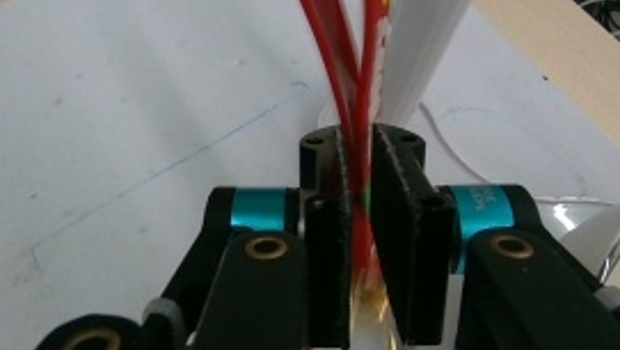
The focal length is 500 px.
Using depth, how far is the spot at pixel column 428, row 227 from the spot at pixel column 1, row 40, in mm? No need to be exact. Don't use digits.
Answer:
Two hundred sixty millimetres.
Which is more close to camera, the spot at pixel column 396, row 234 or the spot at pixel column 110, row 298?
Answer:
The spot at pixel column 396, row 234.
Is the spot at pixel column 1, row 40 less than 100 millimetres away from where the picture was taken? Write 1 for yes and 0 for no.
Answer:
0
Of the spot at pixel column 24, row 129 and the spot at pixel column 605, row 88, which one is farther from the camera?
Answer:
The spot at pixel column 605, row 88.
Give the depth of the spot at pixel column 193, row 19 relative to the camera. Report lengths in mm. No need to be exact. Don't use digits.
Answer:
Two hundred sixty-six millimetres.
